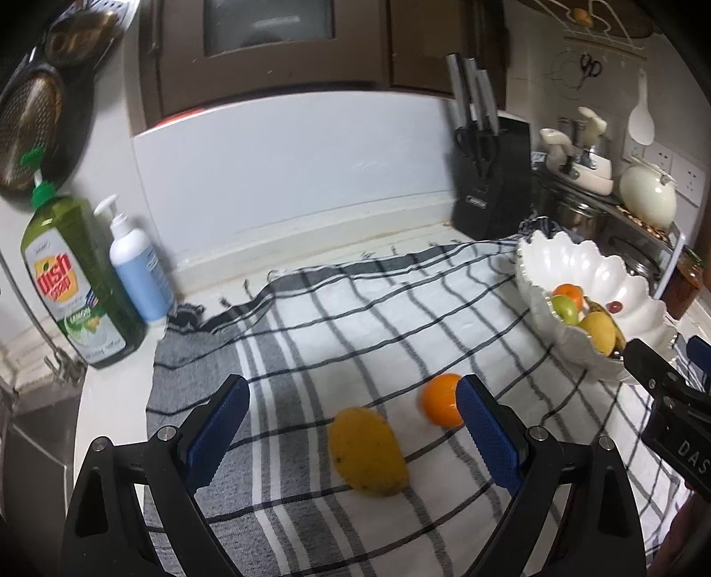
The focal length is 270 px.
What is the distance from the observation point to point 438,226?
0.495 m

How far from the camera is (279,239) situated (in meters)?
0.386

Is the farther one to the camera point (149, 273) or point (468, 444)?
point (149, 273)

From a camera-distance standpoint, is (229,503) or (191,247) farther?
(191,247)

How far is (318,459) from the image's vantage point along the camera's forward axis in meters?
0.191

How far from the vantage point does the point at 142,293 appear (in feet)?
0.885

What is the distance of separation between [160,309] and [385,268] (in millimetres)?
316

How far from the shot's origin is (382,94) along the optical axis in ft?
1.057

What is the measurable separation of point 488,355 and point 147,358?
0.402 m

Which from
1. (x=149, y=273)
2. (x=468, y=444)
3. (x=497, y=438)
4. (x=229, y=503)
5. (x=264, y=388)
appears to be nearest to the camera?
(x=497, y=438)

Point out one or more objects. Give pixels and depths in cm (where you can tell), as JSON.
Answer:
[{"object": "checked cloth", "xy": [400, 319], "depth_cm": 30.8}, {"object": "orange", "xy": [440, 401], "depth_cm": 19.5}, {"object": "green dish-soap bottle", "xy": [73, 279]}, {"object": "blue pump bottle", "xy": [137, 271], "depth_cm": 25.1}, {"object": "yellow mango", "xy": [367, 450], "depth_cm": 16.6}]

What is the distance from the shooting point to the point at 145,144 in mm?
227

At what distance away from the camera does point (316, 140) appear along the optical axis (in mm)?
333

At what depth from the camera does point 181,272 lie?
0.341 m

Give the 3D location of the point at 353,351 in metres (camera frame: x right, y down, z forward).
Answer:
(0.001, 0.051, 0.275)

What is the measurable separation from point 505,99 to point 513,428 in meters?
0.763

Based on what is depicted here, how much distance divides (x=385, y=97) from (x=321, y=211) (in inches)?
8.27

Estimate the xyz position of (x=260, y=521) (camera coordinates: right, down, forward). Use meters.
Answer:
(-0.069, 0.164, 0.146)
